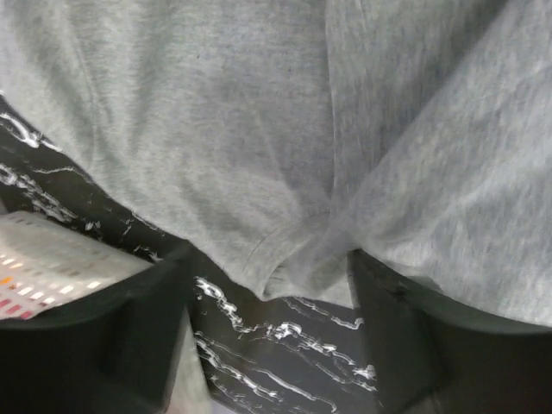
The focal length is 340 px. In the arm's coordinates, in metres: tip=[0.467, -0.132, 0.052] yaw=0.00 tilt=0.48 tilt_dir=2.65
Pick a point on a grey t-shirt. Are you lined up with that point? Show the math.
Grey t-shirt: pixel (286, 134)
Where the gripper would land: (303, 207)
Gap right in the image ~ -0.011 m
Gap up in the image ~ 0.039 m
Image right, in the arm's axes = (cos(yaw), sin(yaw)) = (cos(0.00), sin(0.00)) = (1.000, 0.000)
Image up, in the arm's axes = (-sin(yaw), cos(yaw)) = (0.000, 1.000)
Move = gap right * image right + gap up * image up = -0.011 * (1.000, 0.000) + 0.039 * (0.000, 1.000) = (-0.011, 0.039) m
New position = tip + move = (0.467, -0.132) + (-0.011, 0.039) = (0.456, -0.093) m
Distance to move = sqrt((-0.011)**2 + 0.039**2) = 0.041 m
Lined up (within 0.02 m)? 0.041 >= 0.02, so no
